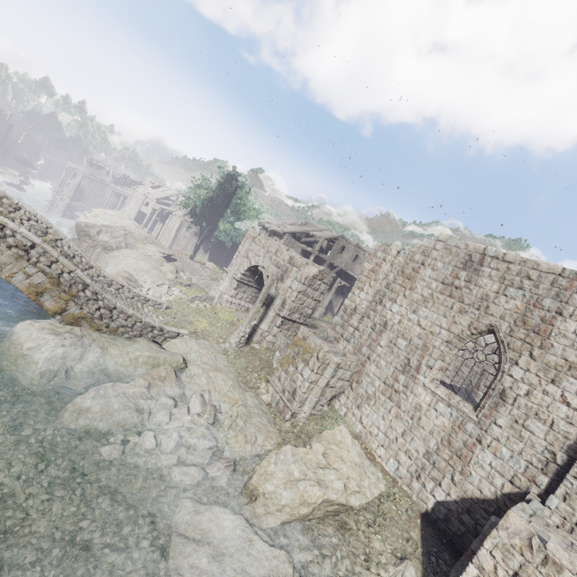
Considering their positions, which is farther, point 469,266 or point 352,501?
point 469,266

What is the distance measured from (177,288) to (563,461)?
2204 centimetres

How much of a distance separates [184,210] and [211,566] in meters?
42.8

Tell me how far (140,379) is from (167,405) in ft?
4.83

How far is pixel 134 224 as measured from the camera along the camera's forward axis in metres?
38.4

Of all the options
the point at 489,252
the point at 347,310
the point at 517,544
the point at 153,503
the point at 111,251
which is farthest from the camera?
the point at 111,251

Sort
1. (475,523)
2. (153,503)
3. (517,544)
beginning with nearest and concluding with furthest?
(517,544) → (153,503) → (475,523)

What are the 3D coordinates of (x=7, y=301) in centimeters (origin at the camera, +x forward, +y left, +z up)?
(1360, 1324, -62)

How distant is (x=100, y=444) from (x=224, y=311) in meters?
12.5

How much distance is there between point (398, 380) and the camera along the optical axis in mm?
12344

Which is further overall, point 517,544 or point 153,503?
point 153,503

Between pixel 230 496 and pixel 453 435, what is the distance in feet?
26.1

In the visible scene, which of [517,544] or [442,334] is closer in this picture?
[517,544]

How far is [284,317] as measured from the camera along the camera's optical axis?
57.8 ft

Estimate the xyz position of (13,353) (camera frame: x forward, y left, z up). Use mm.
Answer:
(10320, 9820, -2338)

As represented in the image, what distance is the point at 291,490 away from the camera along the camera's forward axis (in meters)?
8.06

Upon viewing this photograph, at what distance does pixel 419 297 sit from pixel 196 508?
1115 centimetres

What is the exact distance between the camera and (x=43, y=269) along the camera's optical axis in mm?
10797

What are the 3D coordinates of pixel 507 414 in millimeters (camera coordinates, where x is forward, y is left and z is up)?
(9570, -7253, -4172)

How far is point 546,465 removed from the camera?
855 centimetres

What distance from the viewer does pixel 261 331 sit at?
17781 mm

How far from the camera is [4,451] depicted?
24.8ft

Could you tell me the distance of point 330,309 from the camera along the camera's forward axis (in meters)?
34.2
